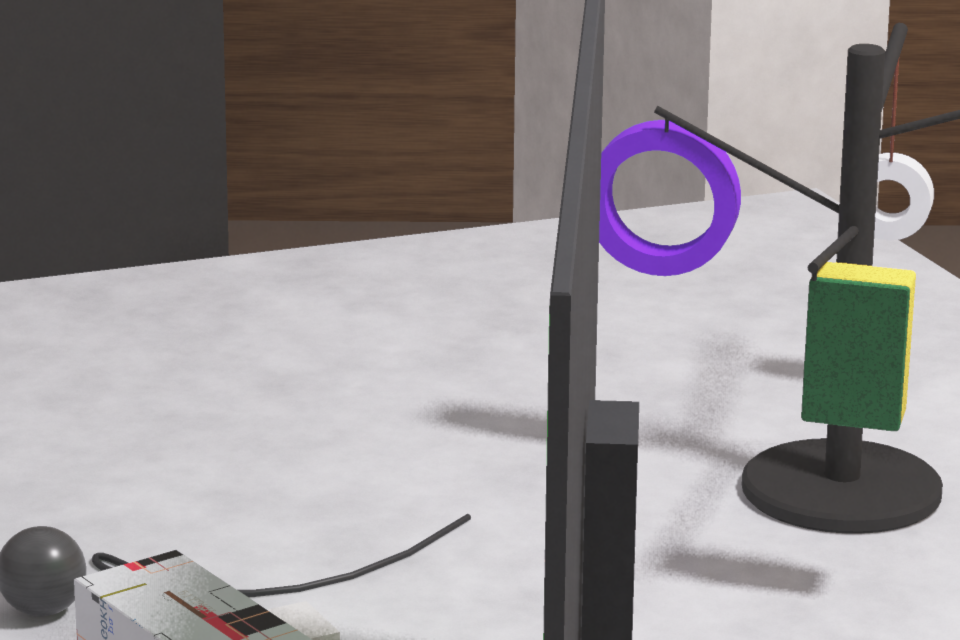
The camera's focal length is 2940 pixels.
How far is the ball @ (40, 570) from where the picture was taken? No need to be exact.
Roughly 1.8 m.
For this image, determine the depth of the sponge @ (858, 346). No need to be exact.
Roughly 1.8 m.
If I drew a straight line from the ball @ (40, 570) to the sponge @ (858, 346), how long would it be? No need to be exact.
Roughly 0.5 m.
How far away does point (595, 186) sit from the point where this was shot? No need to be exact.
Roughly 1.5 m.
